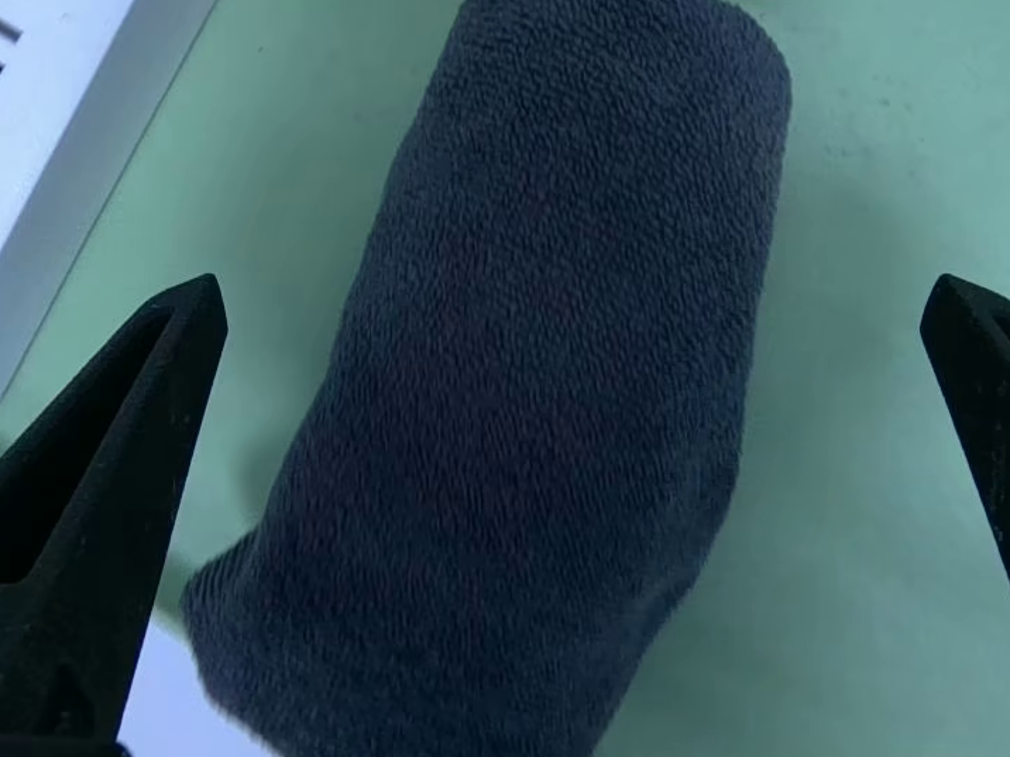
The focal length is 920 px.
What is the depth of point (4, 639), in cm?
7.2
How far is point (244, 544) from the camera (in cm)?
13.8
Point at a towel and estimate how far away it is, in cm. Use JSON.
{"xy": [540, 396], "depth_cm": 12.6}
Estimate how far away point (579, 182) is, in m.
0.124
